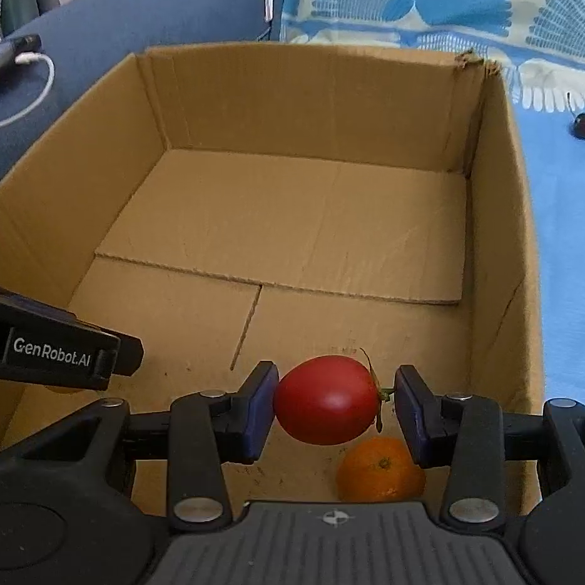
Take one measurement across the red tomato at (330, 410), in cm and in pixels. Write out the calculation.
True size ≈ 2.7 cm
Edge pixels: (307, 360), (345, 442)
Size in the image = √((345 − 307)² + (442 − 360)²) = 90 px
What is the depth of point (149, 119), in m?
0.368
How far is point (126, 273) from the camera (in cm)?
31.1
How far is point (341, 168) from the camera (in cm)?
37.1
